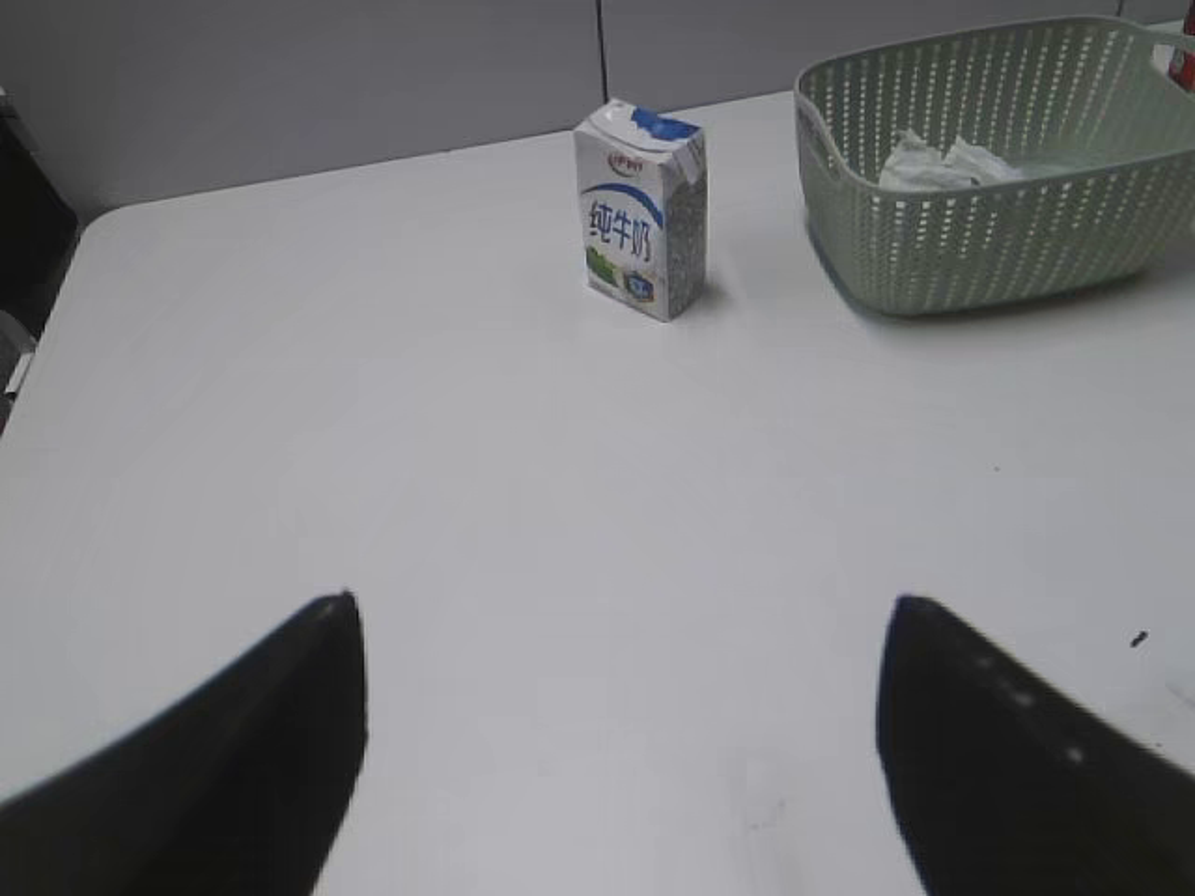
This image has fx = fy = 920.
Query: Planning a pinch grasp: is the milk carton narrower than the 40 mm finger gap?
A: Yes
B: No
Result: B
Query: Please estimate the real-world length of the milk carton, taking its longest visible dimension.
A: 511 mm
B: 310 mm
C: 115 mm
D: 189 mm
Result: C
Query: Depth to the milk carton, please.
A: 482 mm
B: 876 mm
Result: A
